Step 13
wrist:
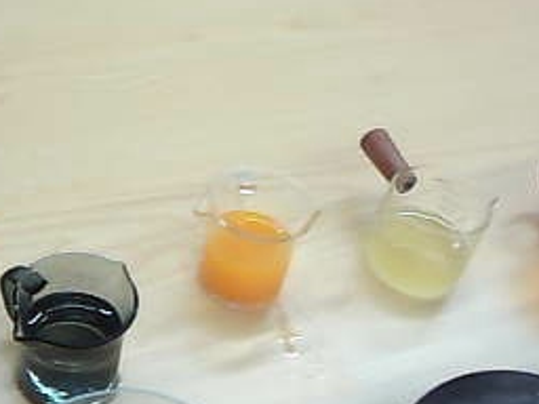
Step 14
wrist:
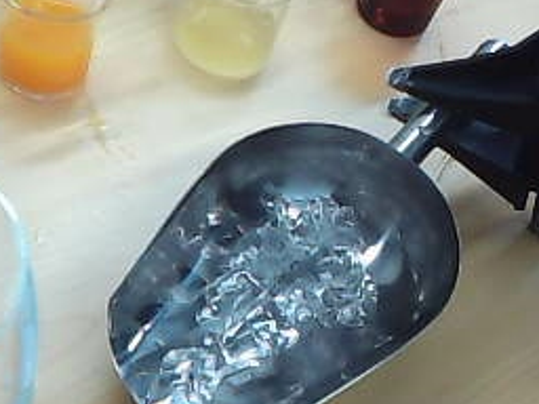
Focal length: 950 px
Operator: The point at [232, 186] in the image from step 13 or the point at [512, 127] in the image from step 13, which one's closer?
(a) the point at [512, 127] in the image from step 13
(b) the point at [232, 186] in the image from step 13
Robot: (b) the point at [232, 186] in the image from step 13
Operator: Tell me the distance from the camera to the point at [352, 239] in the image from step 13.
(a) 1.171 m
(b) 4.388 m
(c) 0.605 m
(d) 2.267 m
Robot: (c) 0.605 m
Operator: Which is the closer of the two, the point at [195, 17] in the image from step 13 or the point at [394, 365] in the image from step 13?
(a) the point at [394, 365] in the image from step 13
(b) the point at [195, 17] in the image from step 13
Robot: (a) the point at [394, 365] in the image from step 13
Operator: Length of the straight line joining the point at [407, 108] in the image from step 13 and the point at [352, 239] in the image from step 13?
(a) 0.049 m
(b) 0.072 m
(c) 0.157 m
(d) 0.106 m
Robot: (c) 0.157 m
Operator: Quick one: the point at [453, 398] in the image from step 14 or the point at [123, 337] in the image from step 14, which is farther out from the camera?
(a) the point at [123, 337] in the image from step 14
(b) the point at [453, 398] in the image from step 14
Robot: (b) the point at [453, 398] in the image from step 14
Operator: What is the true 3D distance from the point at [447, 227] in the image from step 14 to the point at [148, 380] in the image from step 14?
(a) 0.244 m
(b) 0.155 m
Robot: (b) 0.155 m
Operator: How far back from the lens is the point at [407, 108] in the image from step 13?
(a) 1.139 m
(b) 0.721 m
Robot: (b) 0.721 m
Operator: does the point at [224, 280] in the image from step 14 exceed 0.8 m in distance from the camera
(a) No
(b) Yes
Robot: (a) No
